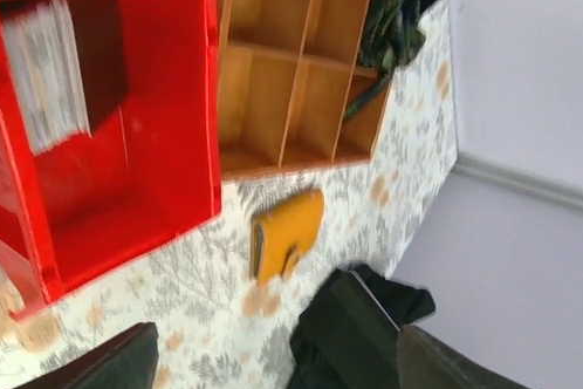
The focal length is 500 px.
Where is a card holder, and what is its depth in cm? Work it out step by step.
Location: (288, 233)
Opposite edges: (285, 279), (288, 196)
Apparent span = sqrt((288 - 285)^2 + (279 - 196)^2) = 83 px
Actual span ≈ 9.3 cm
Distance = focal length * actual span / apparent span = 500 * 9.3 / 83 = 56.0 cm
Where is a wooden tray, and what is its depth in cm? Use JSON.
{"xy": [290, 96], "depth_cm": 37.9}
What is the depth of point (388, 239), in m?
0.82
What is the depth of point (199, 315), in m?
0.48
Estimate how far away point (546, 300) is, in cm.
85.8
